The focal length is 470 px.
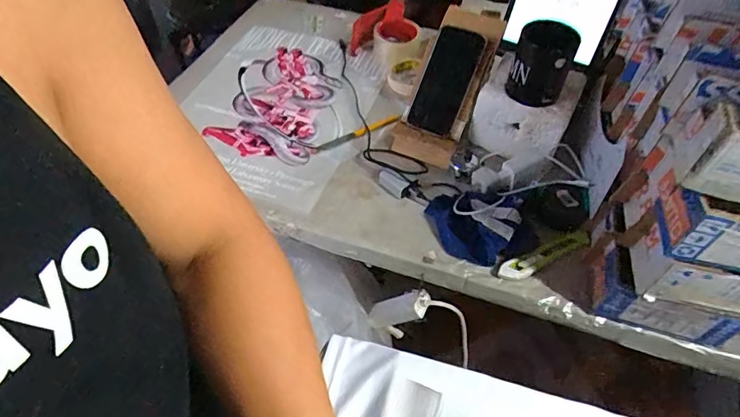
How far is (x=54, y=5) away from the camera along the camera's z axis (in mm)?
190

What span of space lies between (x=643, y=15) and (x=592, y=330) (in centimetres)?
44.4

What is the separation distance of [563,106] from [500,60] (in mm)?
204

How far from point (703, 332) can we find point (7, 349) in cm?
68.1

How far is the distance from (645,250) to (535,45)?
34.7 cm

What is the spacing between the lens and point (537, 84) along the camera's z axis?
2.358 ft

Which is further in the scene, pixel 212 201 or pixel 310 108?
pixel 310 108

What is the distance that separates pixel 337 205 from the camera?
29.01 inches

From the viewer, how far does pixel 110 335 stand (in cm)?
22.1

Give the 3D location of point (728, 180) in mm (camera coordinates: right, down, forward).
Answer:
(312, -24, 411)

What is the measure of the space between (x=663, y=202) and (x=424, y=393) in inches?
12.95

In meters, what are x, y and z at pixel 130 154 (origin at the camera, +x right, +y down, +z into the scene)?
(-0.123, -0.028, 0.243)

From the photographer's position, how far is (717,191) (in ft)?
1.394

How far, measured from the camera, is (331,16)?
109.1 centimetres

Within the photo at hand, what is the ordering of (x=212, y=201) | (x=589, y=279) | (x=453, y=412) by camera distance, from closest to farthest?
(x=212, y=201) < (x=453, y=412) < (x=589, y=279)

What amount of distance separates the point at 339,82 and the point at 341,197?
0.962 ft

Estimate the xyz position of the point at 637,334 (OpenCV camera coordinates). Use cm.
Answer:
(35.0, 16.4, 61.6)

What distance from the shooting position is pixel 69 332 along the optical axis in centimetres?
19.2

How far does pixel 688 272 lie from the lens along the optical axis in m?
0.490

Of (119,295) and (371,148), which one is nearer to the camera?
(119,295)

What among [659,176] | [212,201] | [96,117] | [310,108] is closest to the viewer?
[96,117]

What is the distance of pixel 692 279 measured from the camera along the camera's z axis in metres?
0.496

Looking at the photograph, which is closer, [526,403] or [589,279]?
[526,403]
